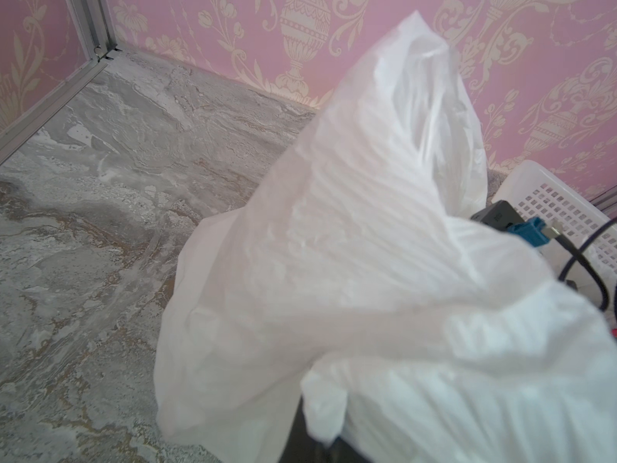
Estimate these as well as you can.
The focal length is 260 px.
(1) Point (515,39) — depth?
Solution: 41.0cm
(2) Is point (115,61) or is point (400,250) the farther one from the camera?
Solution: Point (115,61)
(3) Relative to the camera, is point (347,169) farther off than point (529,162)? (yes/no)
Solution: No
(4) Could you estimate how far point (234,48) is from the camera?
Solution: 46.6cm
(5) Report the point-to-point distance between point (234,48) and point (406,227).
Solution: 52.8cm
(6) please estimate depth for point (406,227)
Solution: 6.1cm
